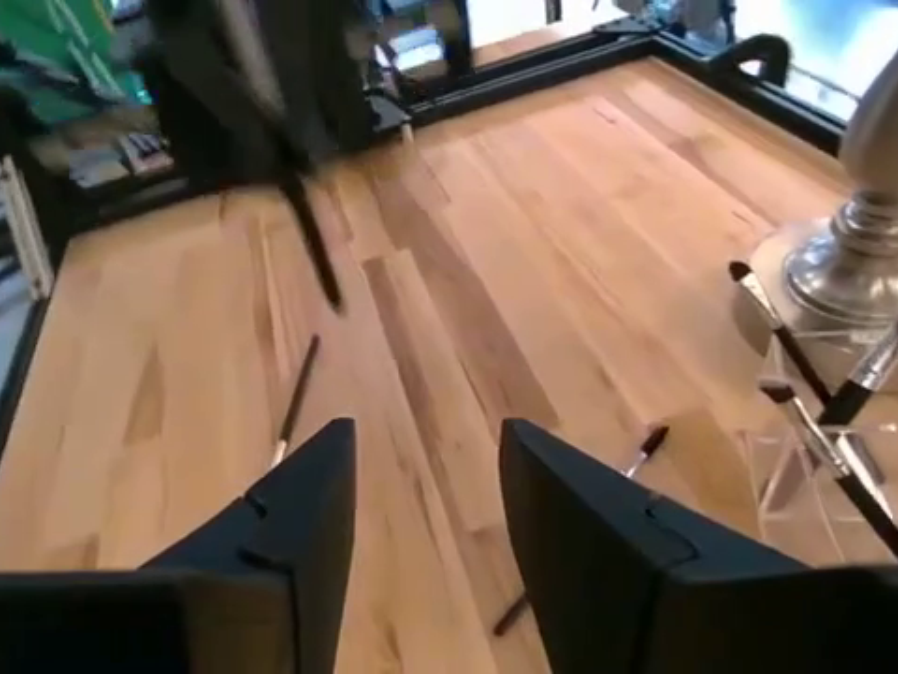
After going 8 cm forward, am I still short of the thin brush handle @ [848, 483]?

yes

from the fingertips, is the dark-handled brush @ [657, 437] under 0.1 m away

no

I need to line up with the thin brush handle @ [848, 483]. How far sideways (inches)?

7.4 in right

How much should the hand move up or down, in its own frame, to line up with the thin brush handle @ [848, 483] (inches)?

3.6 in down

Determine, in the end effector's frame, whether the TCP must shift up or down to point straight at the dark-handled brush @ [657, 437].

down

